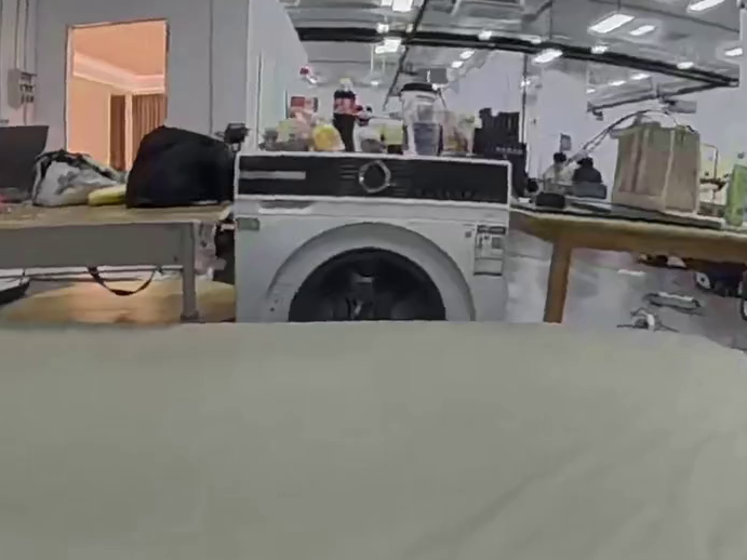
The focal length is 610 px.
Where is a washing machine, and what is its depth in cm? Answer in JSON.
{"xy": [341, 235], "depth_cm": 128.1}
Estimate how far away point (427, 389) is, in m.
0.682
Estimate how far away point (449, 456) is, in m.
0.519
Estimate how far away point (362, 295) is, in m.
1.375
